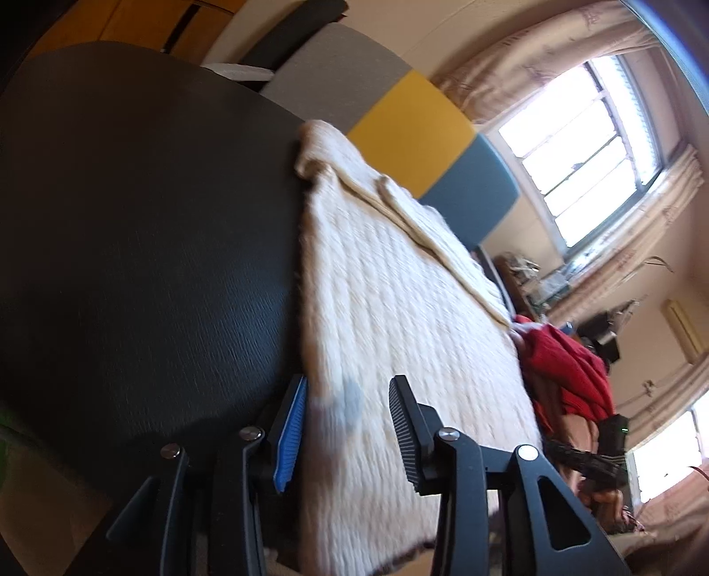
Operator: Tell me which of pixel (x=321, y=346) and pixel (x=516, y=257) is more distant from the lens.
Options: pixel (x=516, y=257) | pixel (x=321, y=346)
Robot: pixel (x=516, y=257)
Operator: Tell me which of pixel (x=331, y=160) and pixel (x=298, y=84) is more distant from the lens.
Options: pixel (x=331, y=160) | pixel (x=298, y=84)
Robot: pixel (x=298, y=84)
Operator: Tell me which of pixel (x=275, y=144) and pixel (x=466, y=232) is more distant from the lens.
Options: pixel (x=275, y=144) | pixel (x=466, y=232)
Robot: pixel (x=466, y=232)
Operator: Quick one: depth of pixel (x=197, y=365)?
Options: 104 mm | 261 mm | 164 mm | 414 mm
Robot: 104 mm
